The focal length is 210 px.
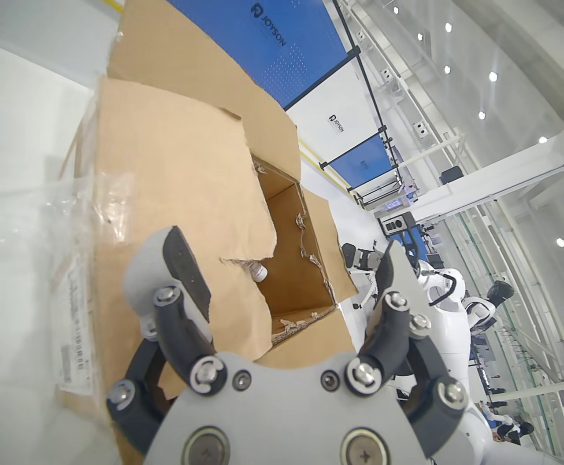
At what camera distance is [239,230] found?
0.209 meters

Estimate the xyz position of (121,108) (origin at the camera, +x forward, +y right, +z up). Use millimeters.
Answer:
(156, -130, 97)

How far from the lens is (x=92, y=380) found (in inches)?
4.15

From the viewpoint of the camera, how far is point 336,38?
1.811m

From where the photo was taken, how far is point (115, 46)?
161 mm

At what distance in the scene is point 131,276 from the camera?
0.072 metres

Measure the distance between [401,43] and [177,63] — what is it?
32.194ft

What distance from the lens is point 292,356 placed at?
230 millimetres

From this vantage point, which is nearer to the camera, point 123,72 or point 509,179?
point 123,72

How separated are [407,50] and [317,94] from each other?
7557mm

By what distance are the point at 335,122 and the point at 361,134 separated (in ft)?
1.944

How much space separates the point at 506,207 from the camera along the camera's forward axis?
639.2 centimetres

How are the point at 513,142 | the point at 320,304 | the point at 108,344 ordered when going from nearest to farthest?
the point at 108,344, the point at 320,304, the point at 513,142

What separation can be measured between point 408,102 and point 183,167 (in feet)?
29.712

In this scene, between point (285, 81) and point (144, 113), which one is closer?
point (144, 113)

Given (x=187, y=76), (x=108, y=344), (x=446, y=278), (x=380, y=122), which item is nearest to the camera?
(x=108, y=344)

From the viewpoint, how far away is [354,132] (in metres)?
3.026

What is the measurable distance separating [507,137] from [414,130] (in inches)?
114.88

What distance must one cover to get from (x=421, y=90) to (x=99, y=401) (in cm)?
962.5

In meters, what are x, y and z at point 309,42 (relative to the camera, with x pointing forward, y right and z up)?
(1.793, 0.195, 1.695)

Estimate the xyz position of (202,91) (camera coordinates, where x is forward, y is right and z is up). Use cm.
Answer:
(23.7, -9.9, 16.3)

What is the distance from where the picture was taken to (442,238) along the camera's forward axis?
7.090 metres

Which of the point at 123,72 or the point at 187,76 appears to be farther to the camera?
the point at 187,76
